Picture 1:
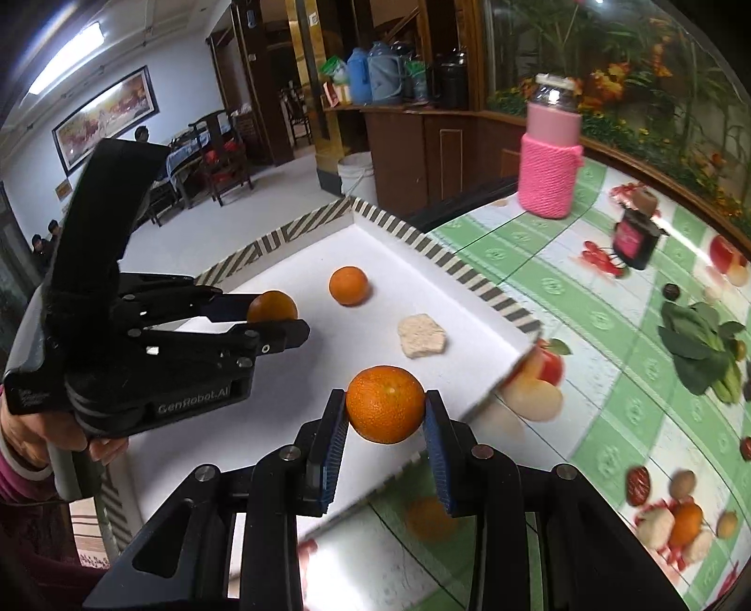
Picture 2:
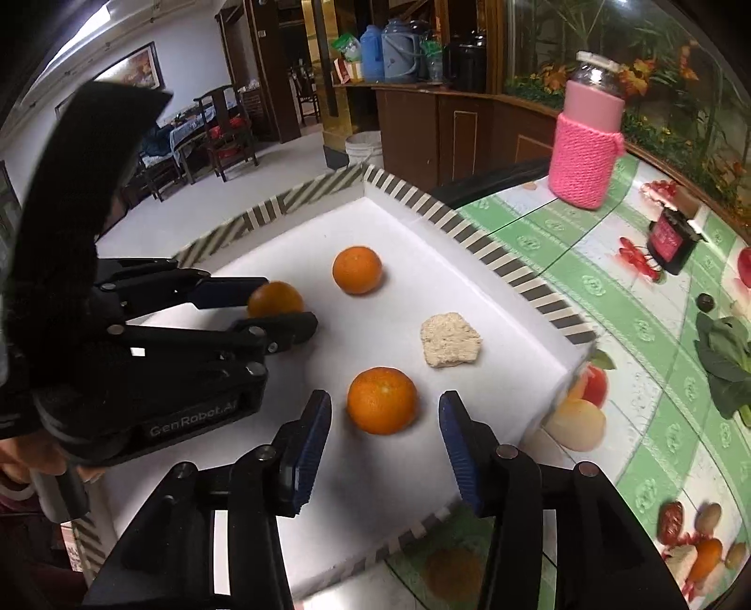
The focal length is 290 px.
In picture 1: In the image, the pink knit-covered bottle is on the right.
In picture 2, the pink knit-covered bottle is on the right.
